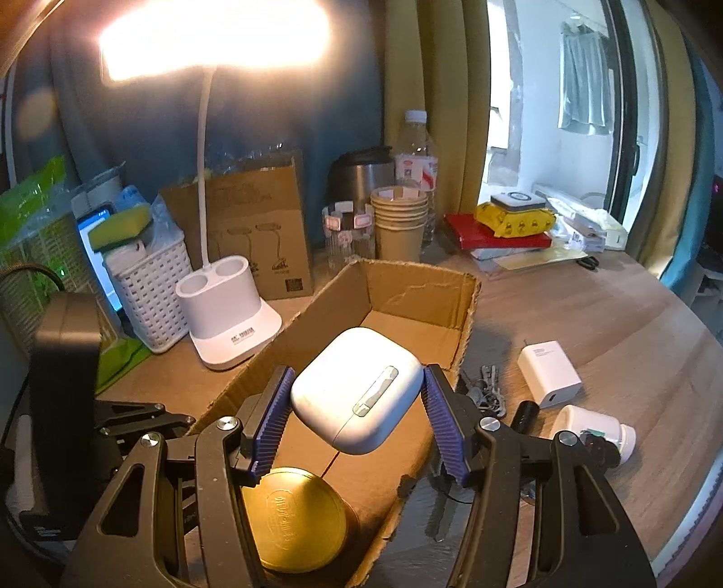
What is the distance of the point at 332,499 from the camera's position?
0.339 ft

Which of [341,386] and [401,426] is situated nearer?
[341,386]

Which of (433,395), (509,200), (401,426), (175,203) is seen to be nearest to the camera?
(433,395)

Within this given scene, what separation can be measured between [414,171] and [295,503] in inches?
15.54

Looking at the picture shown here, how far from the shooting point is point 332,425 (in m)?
0.09

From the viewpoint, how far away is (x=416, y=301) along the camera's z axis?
11.02 inches

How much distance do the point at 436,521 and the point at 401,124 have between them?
461 mm

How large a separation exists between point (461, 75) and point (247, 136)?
33.5 cm

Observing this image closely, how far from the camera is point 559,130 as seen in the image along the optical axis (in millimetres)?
1379

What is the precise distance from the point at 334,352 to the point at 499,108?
2.43 meters

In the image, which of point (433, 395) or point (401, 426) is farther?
point (401, 426)

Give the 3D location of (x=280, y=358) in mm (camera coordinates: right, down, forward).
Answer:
(-57, 47, 201)

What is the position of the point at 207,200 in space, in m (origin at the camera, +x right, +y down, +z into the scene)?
(-0.164, -0.103, 0.263)

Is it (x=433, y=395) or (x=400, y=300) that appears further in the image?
(x=400, y=300)

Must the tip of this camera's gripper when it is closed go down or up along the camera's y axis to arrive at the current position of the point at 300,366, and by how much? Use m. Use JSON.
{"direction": "down", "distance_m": 0.022}

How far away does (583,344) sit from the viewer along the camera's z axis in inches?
9.59

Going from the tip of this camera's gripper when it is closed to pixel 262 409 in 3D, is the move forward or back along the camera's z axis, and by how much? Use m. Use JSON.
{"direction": "back", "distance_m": 0.047}

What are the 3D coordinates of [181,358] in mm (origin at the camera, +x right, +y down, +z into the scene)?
(-202, 74, 271)

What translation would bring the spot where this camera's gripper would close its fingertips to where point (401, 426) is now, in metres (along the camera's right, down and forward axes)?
(0.034, 0.067, 0.073)

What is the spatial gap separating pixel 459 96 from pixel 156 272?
48.5 centimetres

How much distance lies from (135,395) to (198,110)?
0.39 m

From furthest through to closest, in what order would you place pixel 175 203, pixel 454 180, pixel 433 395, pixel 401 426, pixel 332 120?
pixel 454 180
pixel 332 120
pixel 175 203
pixel 401 426
pixel 433 395

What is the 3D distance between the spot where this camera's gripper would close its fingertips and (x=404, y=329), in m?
0.16

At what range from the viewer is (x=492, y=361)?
9.85 inches

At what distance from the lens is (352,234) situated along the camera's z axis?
0.32 m

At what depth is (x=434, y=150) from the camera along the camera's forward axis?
0.37 m

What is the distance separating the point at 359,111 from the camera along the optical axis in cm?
34.2
